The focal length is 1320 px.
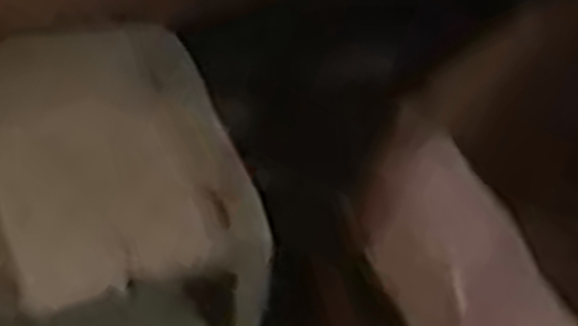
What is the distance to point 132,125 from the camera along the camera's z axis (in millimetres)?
856

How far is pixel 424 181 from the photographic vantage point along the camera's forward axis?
2.339 ft

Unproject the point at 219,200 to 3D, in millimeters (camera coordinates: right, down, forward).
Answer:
(-44, 23, 829)

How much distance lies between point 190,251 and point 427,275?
16.5 cm

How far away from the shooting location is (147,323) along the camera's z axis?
3.236 feet

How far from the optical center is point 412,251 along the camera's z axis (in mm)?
745

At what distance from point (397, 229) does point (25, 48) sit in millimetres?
303

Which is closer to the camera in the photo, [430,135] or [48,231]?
[430,135]

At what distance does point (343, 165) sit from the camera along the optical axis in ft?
4.488

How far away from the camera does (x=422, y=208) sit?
2.369 feet

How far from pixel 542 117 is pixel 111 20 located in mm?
331

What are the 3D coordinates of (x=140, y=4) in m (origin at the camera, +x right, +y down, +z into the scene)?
(-0.103, -0.111, 0.914)

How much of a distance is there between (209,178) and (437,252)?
173 mm

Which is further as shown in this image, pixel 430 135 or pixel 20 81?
pixel 20 81

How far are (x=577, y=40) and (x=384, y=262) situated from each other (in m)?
0.276

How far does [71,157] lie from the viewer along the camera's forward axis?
86.2 cm

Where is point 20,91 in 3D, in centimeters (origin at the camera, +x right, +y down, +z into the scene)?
(-18.0, -4.8, 87.8)

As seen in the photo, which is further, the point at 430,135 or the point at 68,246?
the point at 68,246

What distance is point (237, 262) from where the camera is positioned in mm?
840

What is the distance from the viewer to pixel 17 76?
881mm

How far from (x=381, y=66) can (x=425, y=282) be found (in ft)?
1.836
